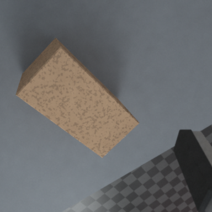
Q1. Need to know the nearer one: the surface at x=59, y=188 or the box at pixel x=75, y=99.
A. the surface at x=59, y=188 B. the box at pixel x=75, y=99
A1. B

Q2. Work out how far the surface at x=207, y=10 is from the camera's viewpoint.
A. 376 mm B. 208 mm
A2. B

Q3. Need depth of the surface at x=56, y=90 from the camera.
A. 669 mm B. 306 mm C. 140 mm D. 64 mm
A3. C

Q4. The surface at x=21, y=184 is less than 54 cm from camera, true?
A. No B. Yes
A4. B

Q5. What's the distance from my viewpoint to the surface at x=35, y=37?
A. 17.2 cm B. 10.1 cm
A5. A

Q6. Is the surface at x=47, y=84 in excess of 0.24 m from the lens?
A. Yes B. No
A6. B

